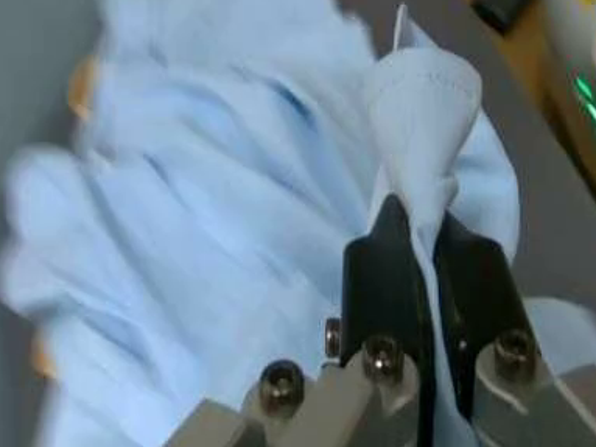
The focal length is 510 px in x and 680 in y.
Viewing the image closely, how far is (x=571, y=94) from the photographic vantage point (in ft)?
1.796

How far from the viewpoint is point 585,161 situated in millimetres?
584

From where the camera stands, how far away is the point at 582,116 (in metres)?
0.536

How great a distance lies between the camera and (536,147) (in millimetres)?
337

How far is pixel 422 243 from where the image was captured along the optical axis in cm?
12.5

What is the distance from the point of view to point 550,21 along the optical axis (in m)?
0.555

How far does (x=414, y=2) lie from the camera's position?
430mm

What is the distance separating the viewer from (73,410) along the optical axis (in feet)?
1.321

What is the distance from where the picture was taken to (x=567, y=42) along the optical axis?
20.68 inches
